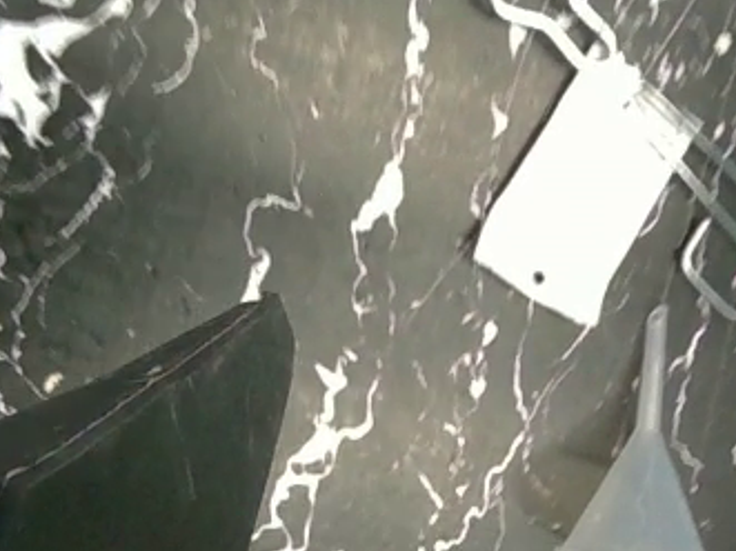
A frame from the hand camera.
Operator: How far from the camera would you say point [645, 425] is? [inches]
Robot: It's roughly 15.0 inches from the lens.
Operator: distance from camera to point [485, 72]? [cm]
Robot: It's 36.1 centimetres away.
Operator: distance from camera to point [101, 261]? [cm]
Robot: 35.3 centimetres or so.
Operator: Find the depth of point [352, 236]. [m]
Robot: It's roughly 0.365 metres from the lens.
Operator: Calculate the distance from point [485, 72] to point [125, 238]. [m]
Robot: Best guess: 0.141 metres.
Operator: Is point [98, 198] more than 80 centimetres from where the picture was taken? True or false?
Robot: false
